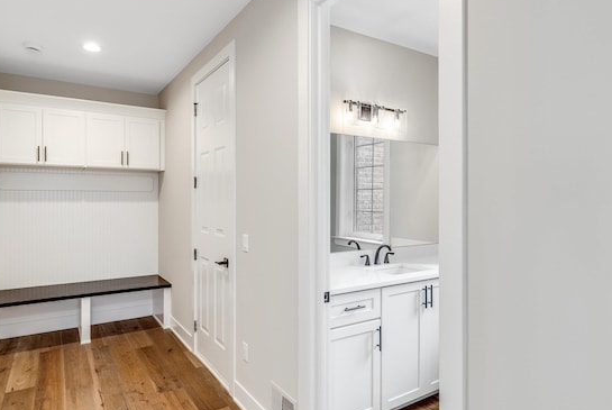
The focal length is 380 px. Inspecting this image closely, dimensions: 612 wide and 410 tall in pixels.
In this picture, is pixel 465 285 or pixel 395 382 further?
pixel 395 382

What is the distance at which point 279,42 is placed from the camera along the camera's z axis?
6.66 ft

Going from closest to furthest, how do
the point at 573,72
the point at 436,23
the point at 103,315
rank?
the point at 573,72
the point at 436,23
the point at 103,315

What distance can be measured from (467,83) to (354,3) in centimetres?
161

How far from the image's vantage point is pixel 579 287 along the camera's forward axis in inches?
35.9

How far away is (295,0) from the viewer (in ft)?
6.23

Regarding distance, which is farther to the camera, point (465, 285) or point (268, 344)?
point (268, 344)

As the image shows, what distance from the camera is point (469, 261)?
112 cm

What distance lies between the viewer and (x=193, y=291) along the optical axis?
324 centimetres

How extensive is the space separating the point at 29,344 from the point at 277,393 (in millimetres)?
2842

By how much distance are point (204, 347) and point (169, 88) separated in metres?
2.66

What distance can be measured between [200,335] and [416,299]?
181 cm

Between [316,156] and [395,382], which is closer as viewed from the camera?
[316,156]

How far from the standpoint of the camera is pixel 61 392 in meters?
2.56

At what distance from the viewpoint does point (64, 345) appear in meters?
3.42

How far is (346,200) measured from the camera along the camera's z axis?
9.15ft

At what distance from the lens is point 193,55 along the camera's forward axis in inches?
125

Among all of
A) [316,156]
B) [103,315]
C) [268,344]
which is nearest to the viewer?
[316,156]

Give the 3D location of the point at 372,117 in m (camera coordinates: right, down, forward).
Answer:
(0.51, -0.68, 2.93)

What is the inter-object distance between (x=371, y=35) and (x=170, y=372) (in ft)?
9.91

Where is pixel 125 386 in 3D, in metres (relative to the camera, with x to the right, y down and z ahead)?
(-1.31, 1.31, 2.66)

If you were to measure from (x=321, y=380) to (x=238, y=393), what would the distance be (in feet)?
3.06

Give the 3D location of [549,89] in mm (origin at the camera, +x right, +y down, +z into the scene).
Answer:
(600, -286, 956)
